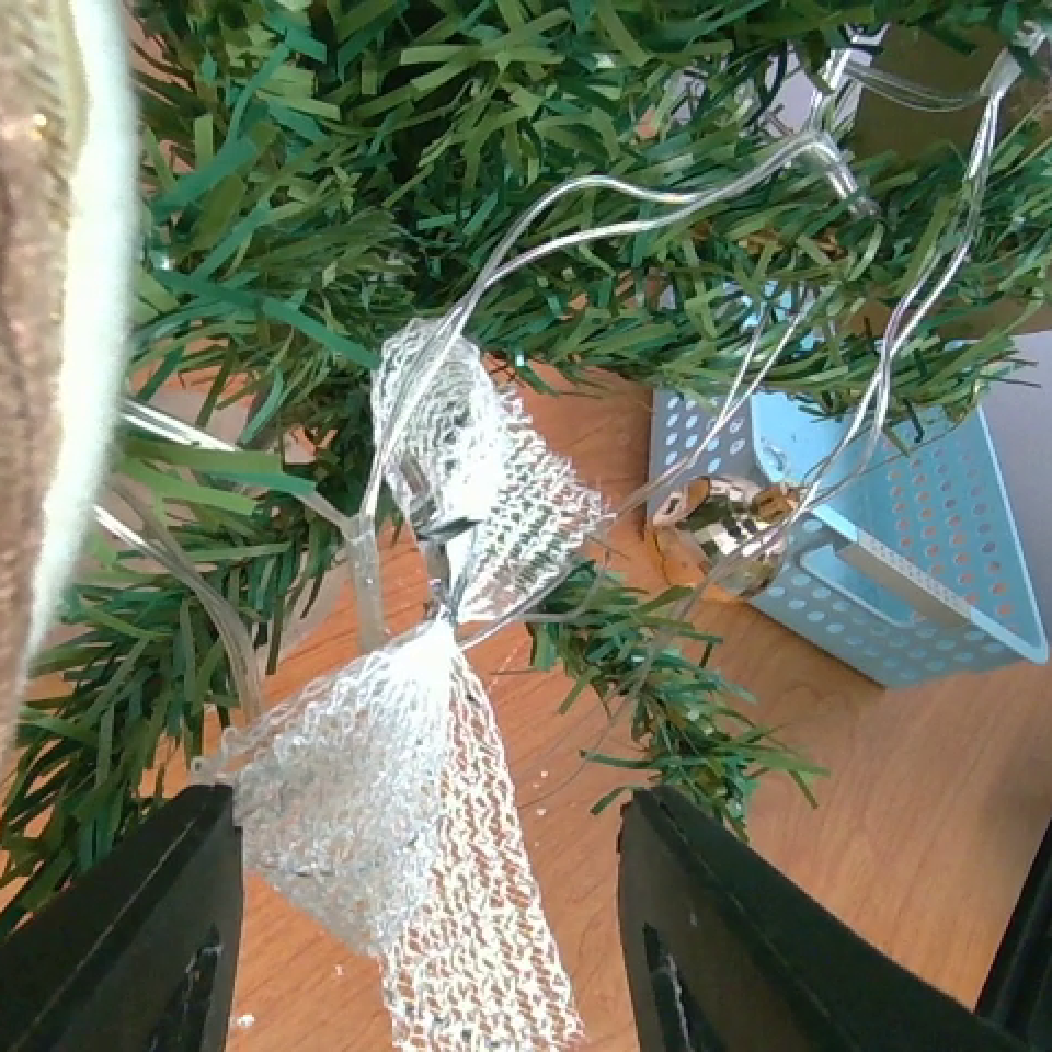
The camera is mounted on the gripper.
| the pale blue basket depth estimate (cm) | 39.9 |
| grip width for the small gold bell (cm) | 3.7 |
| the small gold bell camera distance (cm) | 23.9 |
